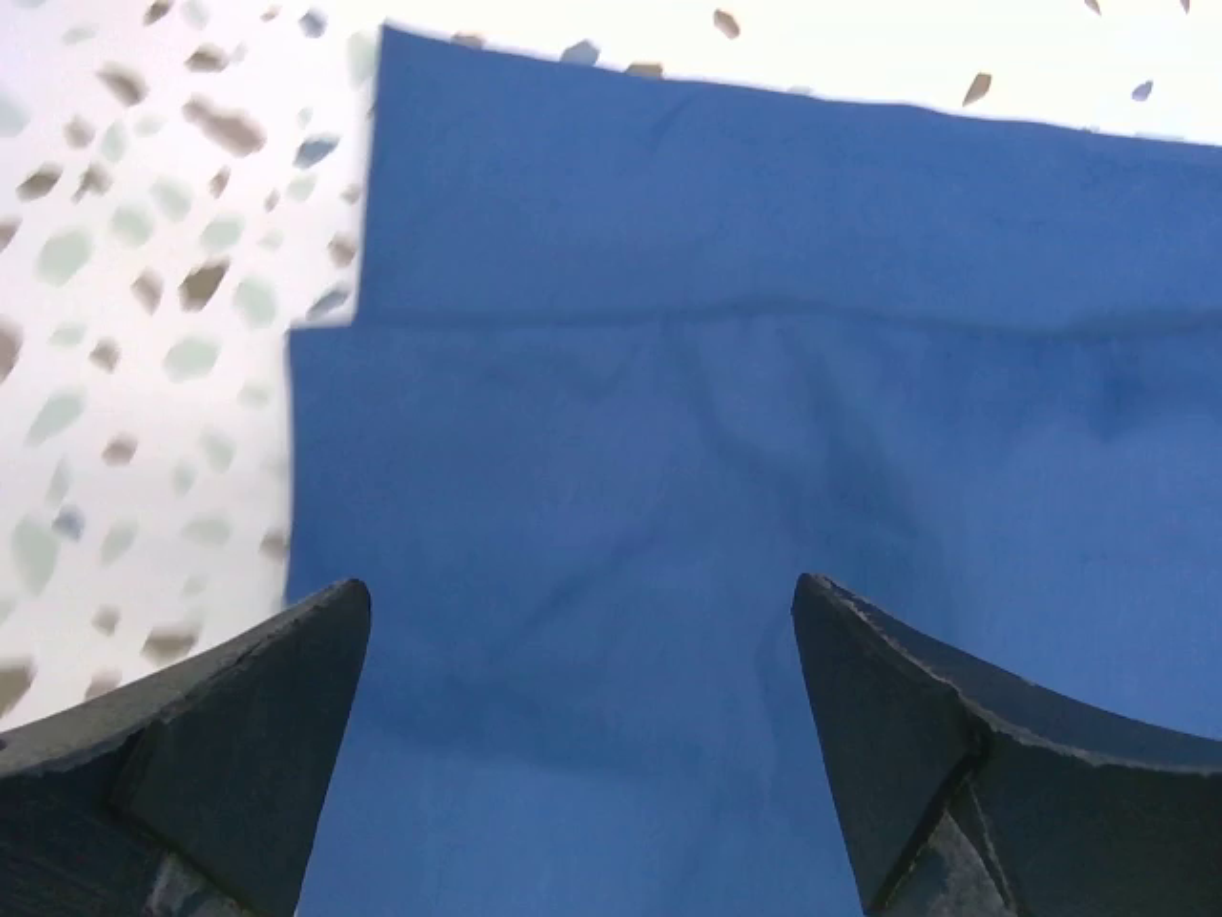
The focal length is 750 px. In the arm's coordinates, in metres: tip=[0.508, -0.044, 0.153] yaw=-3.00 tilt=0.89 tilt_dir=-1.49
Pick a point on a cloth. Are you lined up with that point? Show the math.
Cloth: at (690, 348)
Where the gripper would land if it went straight down: (569, 544)
Error right in the image ≈ 0.046 m
Error up in the image ≈ 0.075 m
Image right, in the arm's axes = (cos(yaw), sin(yaw)) = (cos(-3.00), sin(-3.00)) = (-0.990, -0.141)
Image up, in the arm's axes = (-sin(yaw), cos(yaw)) = (0.141, -0.990)
Move = error right * image right + error up * image up = 0.046 * (-0.990, -0.141) + 0.075 * (0.141, -0.990) = (-0.035, -0.081) m
Target = tip + move = (0.508, -0.044) + (-0.035, -0.081) = (0.473, -0.125) m
Distance to move = sqrt((-0.035)^2 + (-0.081)^2) = 0.088 m
Lined up (within 0.02 m)? 0.088 >= 0.02, so no
